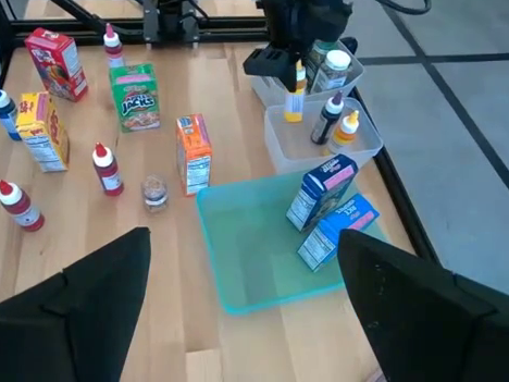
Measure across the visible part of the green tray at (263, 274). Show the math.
Actual size: about 18.5 cm
Opposite edges: (253, 180), (284, 301)
Size in pixels = sqrt((284 - 253)^2 + (301 - 180)^2) = 125 px
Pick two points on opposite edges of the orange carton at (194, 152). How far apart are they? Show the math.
Actual size: about 13.1 cm
Opposite edges: (194, 114), (194, 193)
Size in pixels = 193 - 114 = 79 px
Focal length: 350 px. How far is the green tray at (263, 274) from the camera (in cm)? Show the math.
Depth = focal length * actual size / size in pixels = 350 * 18.5 / 125 = 51.8 cm
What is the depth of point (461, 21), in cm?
248.8
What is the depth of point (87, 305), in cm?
6.5
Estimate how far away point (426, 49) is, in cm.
227.9
